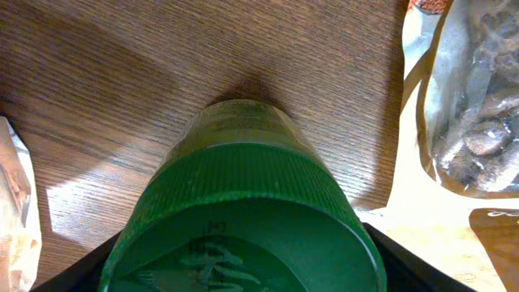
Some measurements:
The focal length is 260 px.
How far must the end effector travel sideways and vertically to aim directly at the green-lidded jar? Left by 0.1 inches, up by 1.4 inches
Before grasping the pale snack bag at <20, 234>, should you move the gripper right? No
Tell me how much farther the gripper must advance to line up with the pale snack bag at <20, 234>. 1.2 inches
